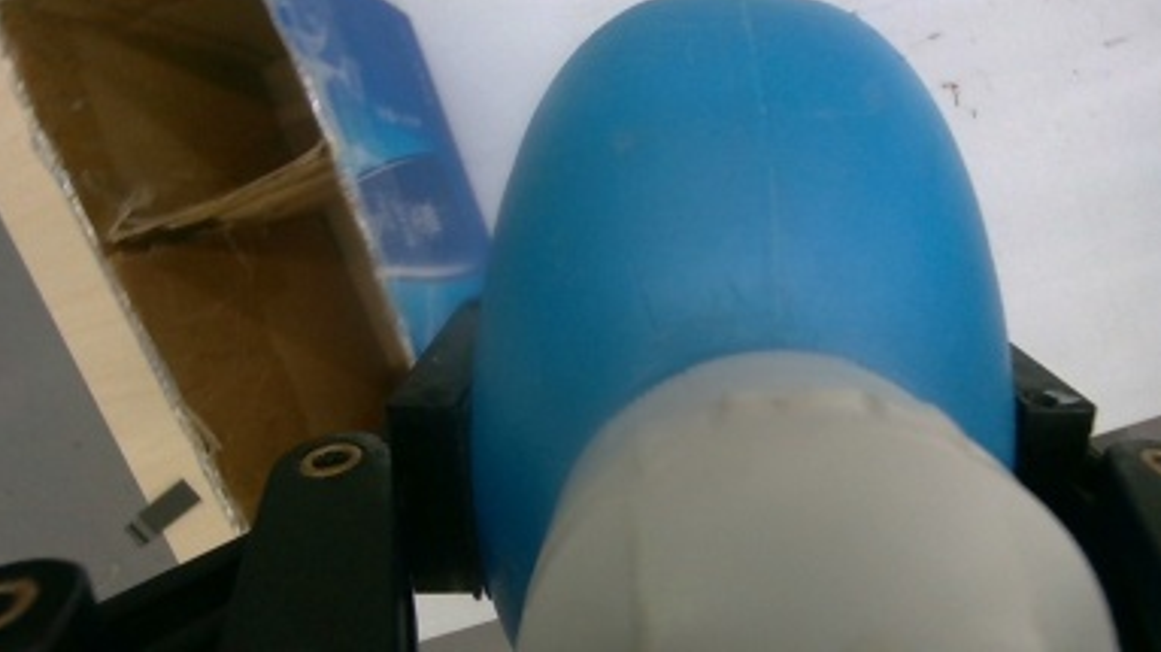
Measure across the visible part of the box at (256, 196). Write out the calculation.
True size ≈ 17.8 cm
Edge pixels: (101, 266), (442, 113)
Apparent size = √((442 − 101)² + (266 − 113)²) = 374 px
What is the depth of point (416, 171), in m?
0.315
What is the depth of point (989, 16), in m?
0.385
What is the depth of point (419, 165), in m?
0.321
